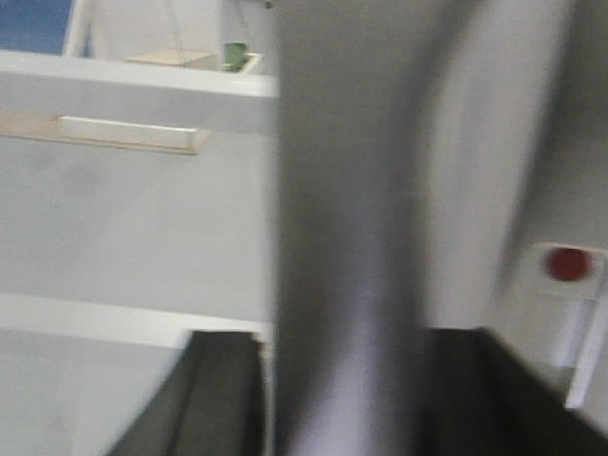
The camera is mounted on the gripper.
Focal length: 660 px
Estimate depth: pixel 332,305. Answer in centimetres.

8.4 centimetres

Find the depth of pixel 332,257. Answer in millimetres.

82 millimetres

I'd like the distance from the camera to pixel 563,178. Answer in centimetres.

17.9 centimetres

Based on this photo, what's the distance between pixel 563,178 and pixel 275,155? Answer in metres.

0.123 metres

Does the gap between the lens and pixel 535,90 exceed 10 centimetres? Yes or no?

Yes

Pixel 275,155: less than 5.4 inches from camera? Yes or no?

Yes

